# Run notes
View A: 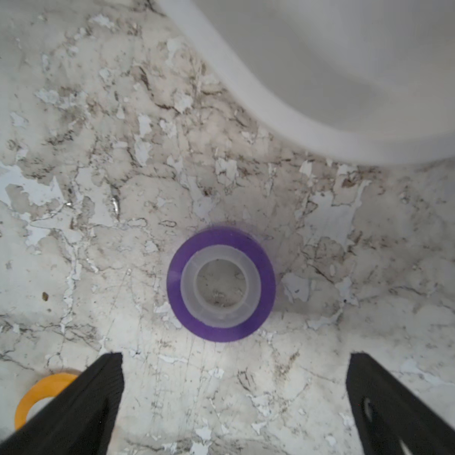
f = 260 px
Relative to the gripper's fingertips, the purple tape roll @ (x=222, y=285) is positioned 0.004 m left, 0.003 m up and 0.043 m forward.
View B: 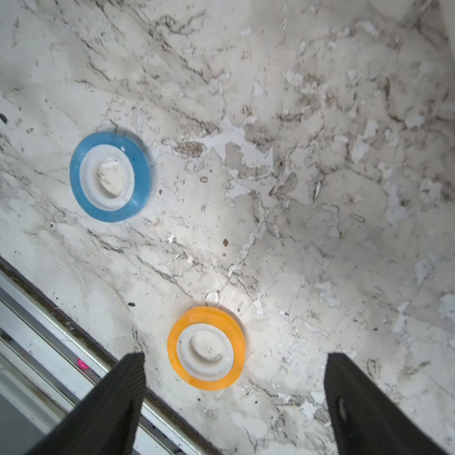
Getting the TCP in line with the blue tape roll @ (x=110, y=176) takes 0.081 m left and 0.039 m up.
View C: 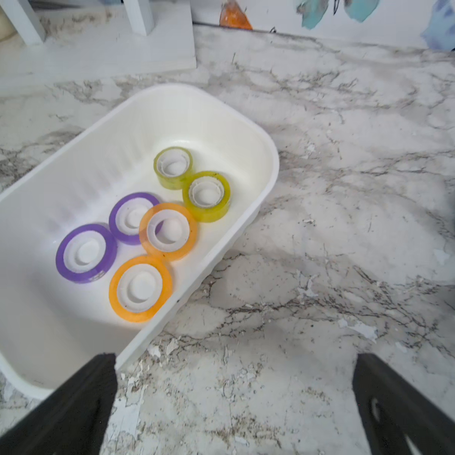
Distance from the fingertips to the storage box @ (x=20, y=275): 0.213 m.
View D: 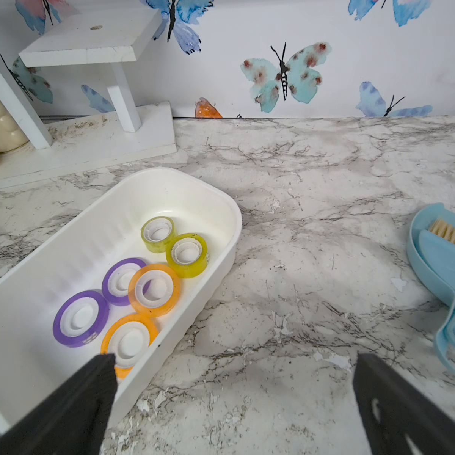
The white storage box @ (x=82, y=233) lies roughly 0.248 m from the fingertips.
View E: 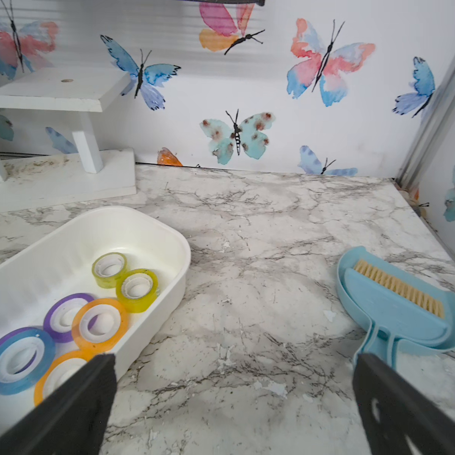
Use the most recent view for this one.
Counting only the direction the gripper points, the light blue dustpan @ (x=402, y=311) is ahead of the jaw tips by 0.161 m.
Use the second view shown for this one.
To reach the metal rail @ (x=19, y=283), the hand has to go left.
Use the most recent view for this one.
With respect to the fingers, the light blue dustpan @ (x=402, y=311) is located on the right.
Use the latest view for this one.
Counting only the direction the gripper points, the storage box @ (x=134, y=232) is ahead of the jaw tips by 0.232 m.
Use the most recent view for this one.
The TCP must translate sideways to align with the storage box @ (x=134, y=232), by 0.125 m left.
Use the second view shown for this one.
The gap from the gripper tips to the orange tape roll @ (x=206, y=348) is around 0.090 m.
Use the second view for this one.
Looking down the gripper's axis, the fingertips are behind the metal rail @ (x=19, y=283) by 0.096 m.
